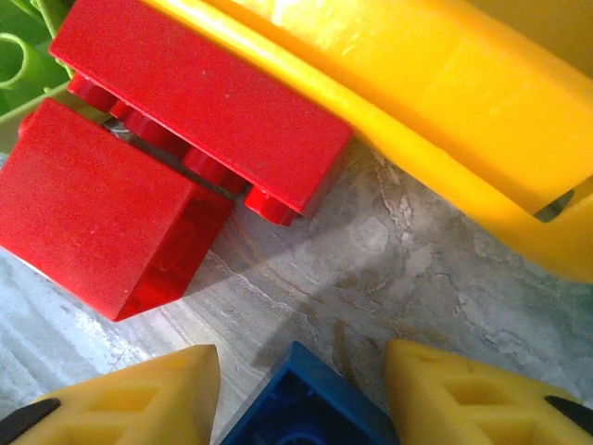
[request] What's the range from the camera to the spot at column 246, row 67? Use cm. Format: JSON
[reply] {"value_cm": 7.0}
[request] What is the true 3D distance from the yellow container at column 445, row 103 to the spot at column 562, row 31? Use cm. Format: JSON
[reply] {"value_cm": 6.3}
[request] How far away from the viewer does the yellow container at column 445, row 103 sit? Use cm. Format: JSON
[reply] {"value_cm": 6.0}
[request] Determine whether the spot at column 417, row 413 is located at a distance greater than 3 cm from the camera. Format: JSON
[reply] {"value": true}
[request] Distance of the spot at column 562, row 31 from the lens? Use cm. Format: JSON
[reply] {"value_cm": 9.3}
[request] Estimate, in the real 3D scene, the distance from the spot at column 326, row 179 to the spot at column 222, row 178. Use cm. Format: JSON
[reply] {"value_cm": 2.2}
